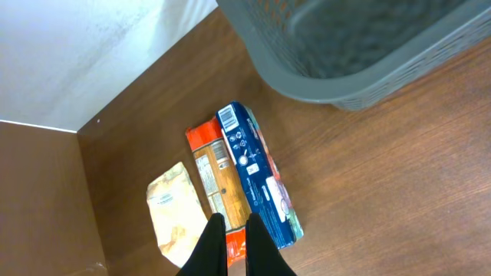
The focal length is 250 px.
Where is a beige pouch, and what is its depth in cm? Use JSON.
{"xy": [179, 221], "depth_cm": 55.4}
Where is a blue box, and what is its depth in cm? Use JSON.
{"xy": [263, 187], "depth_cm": 42.0}
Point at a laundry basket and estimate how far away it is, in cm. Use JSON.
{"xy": [340, 50], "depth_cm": 44.6}
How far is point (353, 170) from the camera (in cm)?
42.8
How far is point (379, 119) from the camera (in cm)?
42.0
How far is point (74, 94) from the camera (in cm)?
66.7
